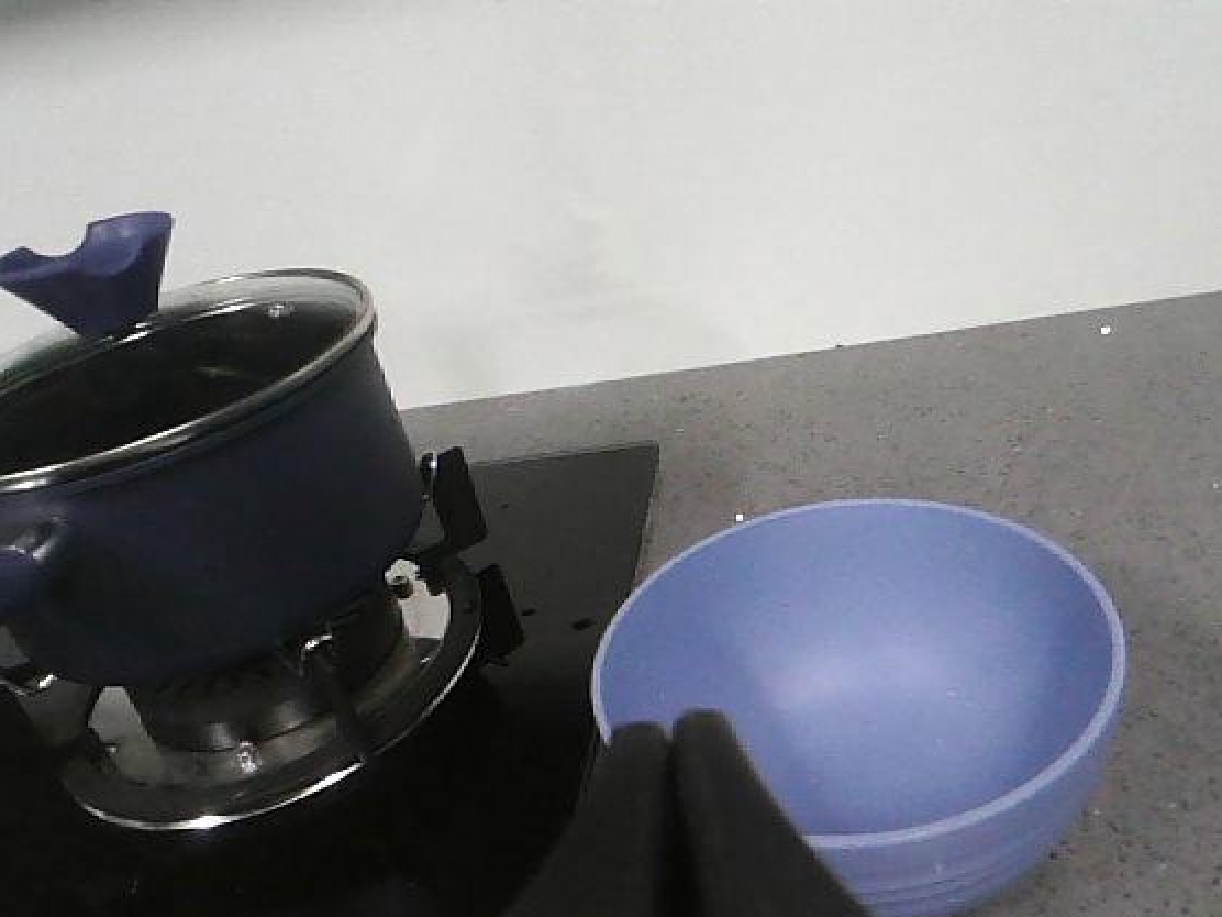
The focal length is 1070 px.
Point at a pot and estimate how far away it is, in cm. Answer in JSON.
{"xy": [194, 478], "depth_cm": 34.3}
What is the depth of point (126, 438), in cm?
38.9
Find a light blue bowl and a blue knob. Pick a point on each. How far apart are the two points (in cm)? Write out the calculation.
Light blue bowl: pixel (913, 660), depth ~ 37.7 cm
Blue knob: pixel (97, 286), depth ~ 38.3 cm
Offset in the image plane ~ 31.6 cm
Depth offset = 38.3 - 37.7 = 0.6 cm
Straight-line distance = sqrt(offset in the image plane**2 + depth offset**2) = sqrt(31.6**2 + 0.6**2) = 31.6 cm
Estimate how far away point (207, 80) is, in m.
0.592
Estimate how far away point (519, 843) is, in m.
0.362
